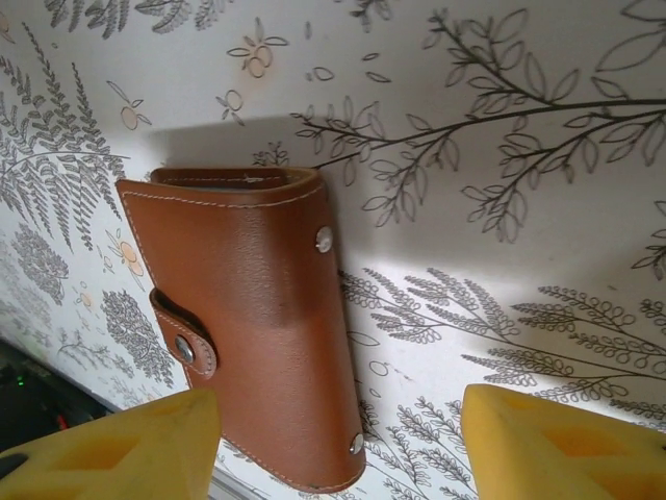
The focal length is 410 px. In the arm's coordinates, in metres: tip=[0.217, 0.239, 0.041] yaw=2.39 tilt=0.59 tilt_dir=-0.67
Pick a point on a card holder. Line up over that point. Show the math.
Card holder: at (234, 242)
Where the gripper would land: (399, 331)
Error right in the picture ≈ -0.035 m
Error up in the picture ≈ 0.030 m
Picture right, in the arm's axes = (cos(yaw), sin(yaw)) = (cos(2.39), sin(2.39)) = (-0.731, 0.683)
Picture up, in the arm's axes = (-sin(yaw), cos(yaw)) = (-0.683, -0.731)
Move = error right · picture right + error up · picture up = -0.035 · (-0.731, 0.683) + 0.030 · (-0.683, -0.731) = (0.005, -0.046) m
Target = tip + move = (0.217, 0.239) + (0.005, -0.046) = (0.222, 0.193) m
Length of the move = √(0.005² + (-0.046)²) = 0.046 m
Lined up before moving (within 0.02 m)? 0.046 ≥ 0.02, so no
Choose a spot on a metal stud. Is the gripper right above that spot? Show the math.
Metal stud: at (325, 234)
Where the gripper would land: (399, 331)
Error right in the picture ≈ -0.018 m
Error up in the picture ≈ 0.030 m
Picture right, in the arm's axes = (cos(yaw), sin(yaw)) = (cos(2.39), sin(2.39)) = (-0.731, 0.683)
Picture up, in the arm's axes = (-sin(yaw), cos(yaw)) = (-0.683, -0.731)
Move = error right · picture right + error up · picture up = -0.018 · (-0.731, 0.683) + 0.030 · (-0.683, -0.731) = (-0.007, -0.034) m
Target = tip + move = (0.217, 0.239) + (-0.007, -0.034) = (0.210, 0.205) m
Length of the move = √((-0.007)² + (-0.034)²) = 0.035 m
Lined up (within 0.02 m)? 0.035 ≥ 0.02, so no
